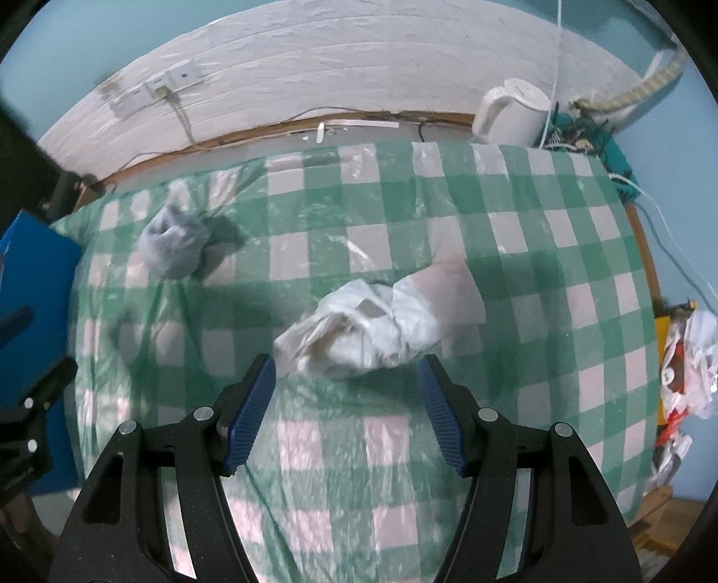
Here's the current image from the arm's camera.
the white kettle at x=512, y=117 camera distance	17.1 in
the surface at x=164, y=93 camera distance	19.3 in
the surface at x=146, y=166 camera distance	29.4 in
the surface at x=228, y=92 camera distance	21.9 in
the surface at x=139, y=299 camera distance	7.7 in
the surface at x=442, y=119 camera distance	26.0 in
